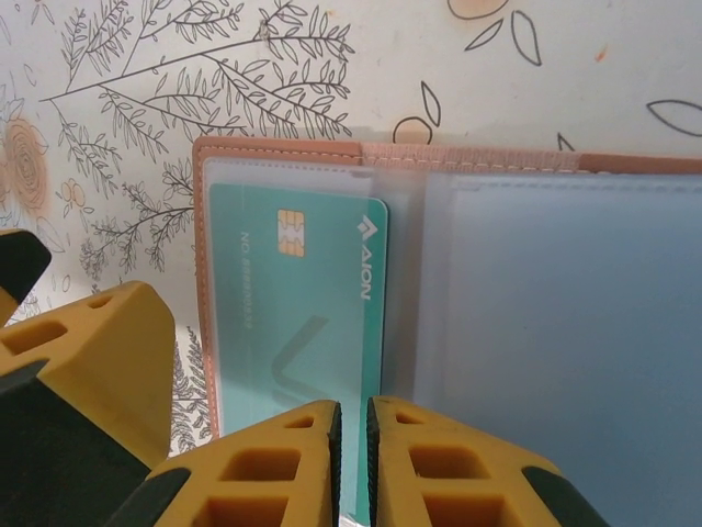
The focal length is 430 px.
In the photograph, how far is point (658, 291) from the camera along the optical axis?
0.236 feet

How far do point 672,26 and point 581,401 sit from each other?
65mm

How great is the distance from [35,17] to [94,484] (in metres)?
0.178

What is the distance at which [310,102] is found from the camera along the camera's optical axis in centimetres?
10.5

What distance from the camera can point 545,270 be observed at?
0.081 meters

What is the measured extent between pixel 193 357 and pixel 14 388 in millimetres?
90

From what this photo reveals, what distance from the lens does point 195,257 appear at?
142 millimetres

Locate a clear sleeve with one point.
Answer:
(219,187)

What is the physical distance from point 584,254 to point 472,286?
22 millimetres

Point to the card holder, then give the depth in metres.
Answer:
(527,318), 0.084 metres

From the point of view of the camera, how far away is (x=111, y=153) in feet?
0.520

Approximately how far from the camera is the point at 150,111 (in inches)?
5.52

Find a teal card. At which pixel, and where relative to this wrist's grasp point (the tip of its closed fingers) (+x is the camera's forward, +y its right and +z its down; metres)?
[296, 318], offset (0.020, -0.015, -0.019)

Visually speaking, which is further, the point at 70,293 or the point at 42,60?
the point at 70,293

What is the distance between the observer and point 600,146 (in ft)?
0.243

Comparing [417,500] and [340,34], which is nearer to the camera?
[417,500]

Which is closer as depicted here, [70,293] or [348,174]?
[348,174]

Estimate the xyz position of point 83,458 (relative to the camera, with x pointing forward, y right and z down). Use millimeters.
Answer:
(78, -49, 36)

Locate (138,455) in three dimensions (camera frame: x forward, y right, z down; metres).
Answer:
(0.087, -0.043, 0.039)

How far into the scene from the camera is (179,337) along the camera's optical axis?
159 mm
